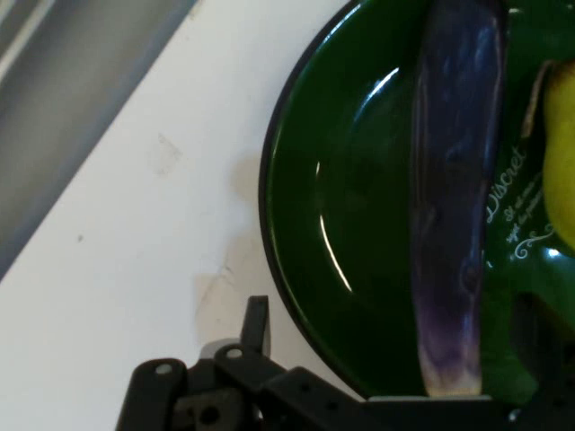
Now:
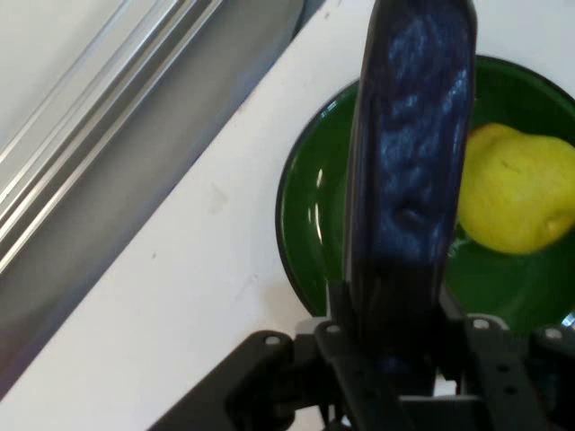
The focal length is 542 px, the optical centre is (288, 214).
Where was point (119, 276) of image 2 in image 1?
[33, 264]
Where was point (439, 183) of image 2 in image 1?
moved
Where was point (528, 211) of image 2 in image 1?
out of view
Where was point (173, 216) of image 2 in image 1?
[104, 179]
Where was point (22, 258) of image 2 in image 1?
out of view
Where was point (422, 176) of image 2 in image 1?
moved
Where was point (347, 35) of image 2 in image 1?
out of view
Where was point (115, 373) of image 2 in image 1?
[39, 396]
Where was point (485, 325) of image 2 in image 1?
on the gripper
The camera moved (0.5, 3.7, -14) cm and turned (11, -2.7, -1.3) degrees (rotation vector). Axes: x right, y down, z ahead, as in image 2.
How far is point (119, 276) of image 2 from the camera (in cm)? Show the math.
Same point in image 1: (33, 264)
Lens distortion: small
Without the rotation = (33, 264) rotated by (-11, 2.7, 1.3) degrees = (53, 364)
Parallax in y = 364 - 276 = 88 px
Pixels from centre = 364 - 214 = 150 px
Depth = (focal length * move down - pixels from centre * move ahead) / parallax = (542 * 3.7 - 150 * (-14)) / 88 = (2005.4 - (-2100)) / 88 = 4105.4 / 88 = 46.7 cm
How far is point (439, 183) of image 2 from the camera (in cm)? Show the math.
Same point in image 1: it moved, so can't triangulate
Depth ~ 13.8 cm
